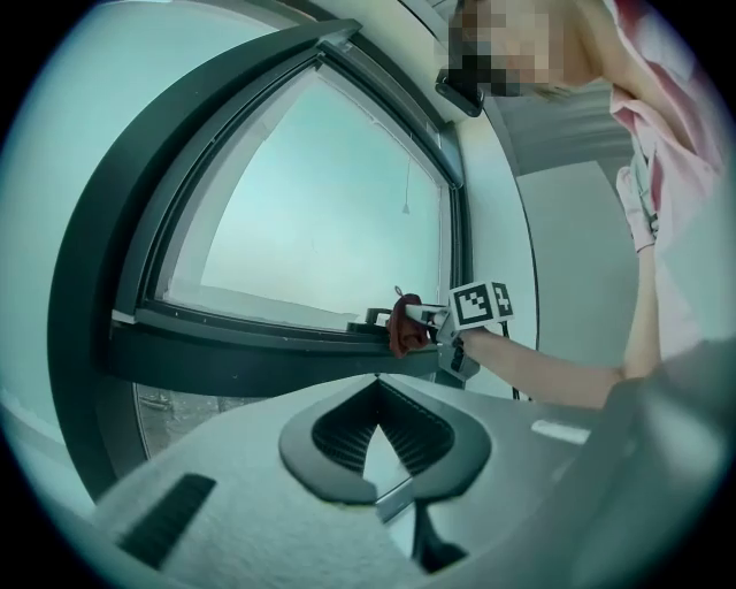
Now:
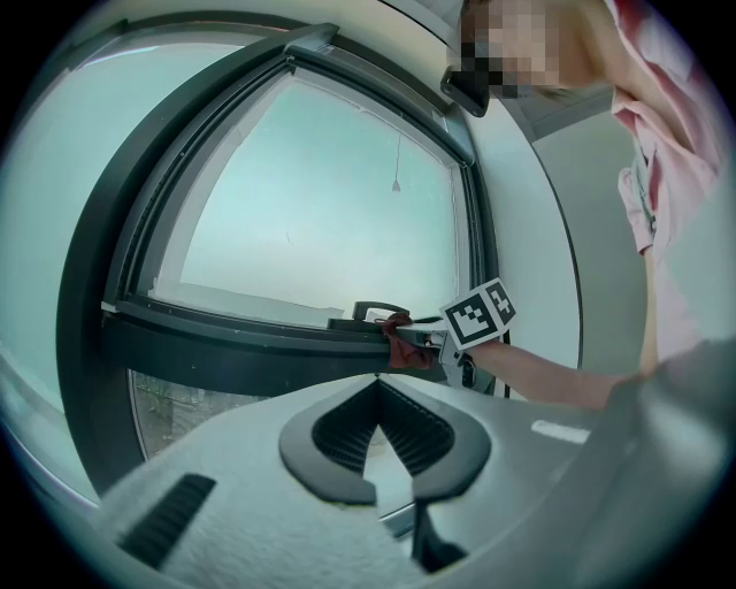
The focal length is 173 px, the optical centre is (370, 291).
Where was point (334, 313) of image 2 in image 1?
[349, 317]
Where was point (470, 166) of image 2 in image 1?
[458, 188]
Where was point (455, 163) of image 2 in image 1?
[446, 184]
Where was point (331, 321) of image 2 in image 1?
[350, 325]
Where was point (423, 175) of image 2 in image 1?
[419, 193]
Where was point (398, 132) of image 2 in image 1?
[402, 149]
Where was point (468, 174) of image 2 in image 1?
[456, 196]
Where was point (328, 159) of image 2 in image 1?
[345, 170]
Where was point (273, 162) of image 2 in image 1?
[296, 165]
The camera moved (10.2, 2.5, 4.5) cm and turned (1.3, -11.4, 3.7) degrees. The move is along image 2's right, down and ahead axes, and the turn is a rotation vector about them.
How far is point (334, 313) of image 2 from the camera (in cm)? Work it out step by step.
Match in image 1: (349, 317)
Lens distortion: small
Without the rotation = (349, 317) rotated by (-1.3, 11.4, -3.7) degrees = (385, 321)
Parallax in x = 385 - 334 = 51 px
Pixels from centre = 385 - 370 = 15 px
Depth = (focal length * move right - pixels from centre * move ahead) / parallax = (173 * 10.2 - 15 * 4.5) / 51 = (1764.6 - 67.5) / 51 = 1697.1 / 51 = 33.3 cm
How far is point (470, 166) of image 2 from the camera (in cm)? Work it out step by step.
Match in image 1: (458, 188)
Lens distortion: too large to triangulate
Estimated depth ≈ 60.7 cm
